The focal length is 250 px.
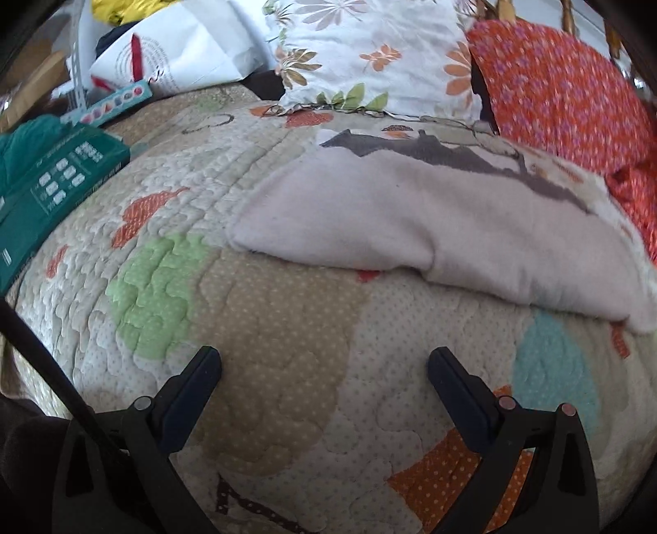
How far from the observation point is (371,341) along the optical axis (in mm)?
115

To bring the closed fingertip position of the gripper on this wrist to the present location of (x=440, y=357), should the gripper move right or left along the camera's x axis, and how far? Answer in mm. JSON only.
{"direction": "right", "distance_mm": 49}

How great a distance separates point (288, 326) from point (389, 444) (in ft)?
0.238

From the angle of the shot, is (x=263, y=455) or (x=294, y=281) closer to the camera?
(x=263, y=455)

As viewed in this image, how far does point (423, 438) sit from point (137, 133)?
603mm

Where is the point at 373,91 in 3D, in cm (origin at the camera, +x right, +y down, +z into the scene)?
(8.6, -33.2, 36.1)

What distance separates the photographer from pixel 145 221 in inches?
7.39

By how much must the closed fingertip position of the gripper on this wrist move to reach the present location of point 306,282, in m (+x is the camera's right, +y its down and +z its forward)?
(-0.010, -0.031, 0.009)

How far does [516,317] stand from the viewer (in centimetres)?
11.9

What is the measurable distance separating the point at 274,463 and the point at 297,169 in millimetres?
200

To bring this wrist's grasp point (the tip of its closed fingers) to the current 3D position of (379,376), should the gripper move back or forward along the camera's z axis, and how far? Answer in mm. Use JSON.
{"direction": "back", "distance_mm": 26}

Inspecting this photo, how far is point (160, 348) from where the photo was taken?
0.109 metres

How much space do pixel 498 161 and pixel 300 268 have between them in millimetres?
316

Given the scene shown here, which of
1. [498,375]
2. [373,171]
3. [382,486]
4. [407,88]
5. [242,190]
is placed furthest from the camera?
[407,88]

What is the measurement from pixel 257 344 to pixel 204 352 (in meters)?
0.027

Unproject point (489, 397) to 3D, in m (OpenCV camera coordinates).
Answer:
(0.056, 0.041, 0.065)

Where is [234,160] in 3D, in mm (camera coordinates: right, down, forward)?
(-104, -132, 256)

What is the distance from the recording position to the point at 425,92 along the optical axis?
0.341m

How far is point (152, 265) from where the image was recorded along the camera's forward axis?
145mm

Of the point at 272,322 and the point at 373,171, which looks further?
the point at 373,171

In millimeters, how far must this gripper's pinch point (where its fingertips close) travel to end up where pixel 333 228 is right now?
61

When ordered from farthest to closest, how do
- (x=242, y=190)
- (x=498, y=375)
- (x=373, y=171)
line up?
(x=242, y=190) > (x=373, y=171) > (x=498, y=375)

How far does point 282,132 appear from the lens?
328 millimetres

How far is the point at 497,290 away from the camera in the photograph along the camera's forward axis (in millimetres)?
117

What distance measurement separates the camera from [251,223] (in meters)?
0.141

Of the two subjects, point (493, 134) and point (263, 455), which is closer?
point (263, 455)

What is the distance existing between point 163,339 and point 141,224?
0.451ft
